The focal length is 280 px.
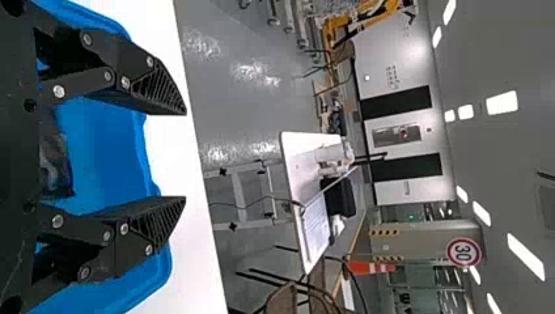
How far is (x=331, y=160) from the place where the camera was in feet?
4.88

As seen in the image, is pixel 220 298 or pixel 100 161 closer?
pixel 100 161

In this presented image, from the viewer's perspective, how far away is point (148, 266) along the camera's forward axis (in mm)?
345

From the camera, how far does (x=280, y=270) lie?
249.5 cm

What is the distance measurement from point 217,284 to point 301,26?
4184 millimetres

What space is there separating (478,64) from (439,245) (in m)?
4.40

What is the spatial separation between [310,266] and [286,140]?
545mm

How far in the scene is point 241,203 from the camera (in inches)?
54.06

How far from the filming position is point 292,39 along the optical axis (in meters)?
3.97

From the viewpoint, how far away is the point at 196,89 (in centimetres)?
188.0

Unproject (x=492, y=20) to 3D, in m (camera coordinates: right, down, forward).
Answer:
(3.236, -2.049, 4.225)

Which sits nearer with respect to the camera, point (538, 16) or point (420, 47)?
point (538, 16)

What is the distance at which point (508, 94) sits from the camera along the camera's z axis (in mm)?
4055

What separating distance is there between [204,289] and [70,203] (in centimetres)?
28.7

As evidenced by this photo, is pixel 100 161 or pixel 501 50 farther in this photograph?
pixel 501 50

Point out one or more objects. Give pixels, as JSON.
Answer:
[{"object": "dark packet", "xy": [55, 170]}]

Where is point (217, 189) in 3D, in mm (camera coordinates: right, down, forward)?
(-395, 219, 1872)

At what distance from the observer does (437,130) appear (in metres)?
8.25
